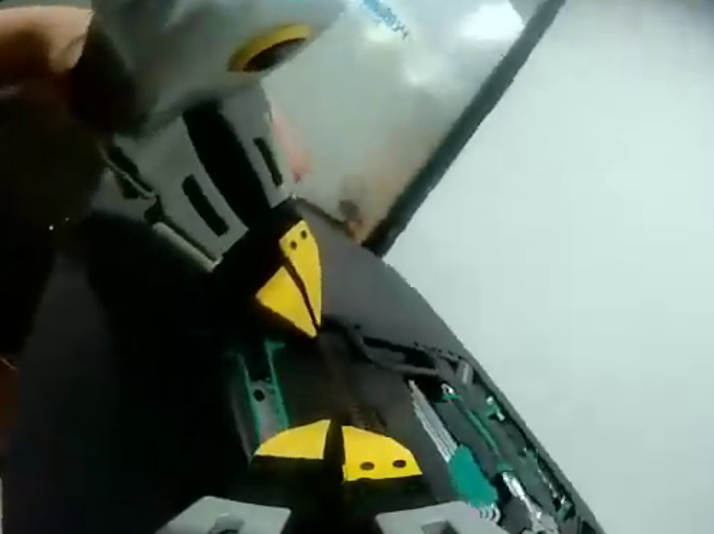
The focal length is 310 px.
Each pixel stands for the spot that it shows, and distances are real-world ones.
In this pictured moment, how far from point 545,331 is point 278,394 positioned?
587 millimetres

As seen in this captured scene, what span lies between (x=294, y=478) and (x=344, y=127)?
0.73 meters

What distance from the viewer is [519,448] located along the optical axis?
0.26 m

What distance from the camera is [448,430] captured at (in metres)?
0.20

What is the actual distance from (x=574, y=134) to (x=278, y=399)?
85.1cm

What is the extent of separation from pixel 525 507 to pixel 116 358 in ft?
0.93

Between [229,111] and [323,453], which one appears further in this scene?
[229,111]

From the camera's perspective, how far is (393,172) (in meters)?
0.82

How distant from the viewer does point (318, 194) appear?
760 mm

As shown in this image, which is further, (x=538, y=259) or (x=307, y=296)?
(x=538, y=259)

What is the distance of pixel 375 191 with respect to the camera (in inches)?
32.63

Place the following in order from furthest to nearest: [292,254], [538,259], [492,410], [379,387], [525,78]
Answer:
[525,78] > [538,259] > [492,410] > [379,387] > [292,254]

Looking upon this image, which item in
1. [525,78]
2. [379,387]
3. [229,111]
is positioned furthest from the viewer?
[525,78]

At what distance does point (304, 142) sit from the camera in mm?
662

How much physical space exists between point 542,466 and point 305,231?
0.36 metres

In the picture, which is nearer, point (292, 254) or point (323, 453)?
point (323, 453)

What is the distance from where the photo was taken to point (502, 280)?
24.98 inches

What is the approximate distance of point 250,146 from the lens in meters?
0.12

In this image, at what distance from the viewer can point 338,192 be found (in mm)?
784

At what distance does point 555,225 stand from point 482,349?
1.069 ft

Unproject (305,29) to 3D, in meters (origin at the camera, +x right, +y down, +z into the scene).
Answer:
(-0.013, -0.069, 0.068)

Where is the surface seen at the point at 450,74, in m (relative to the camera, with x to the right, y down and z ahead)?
(0.267, -0.542, 0.704)

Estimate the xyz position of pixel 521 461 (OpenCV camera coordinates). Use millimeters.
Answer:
(170, 192, 229)
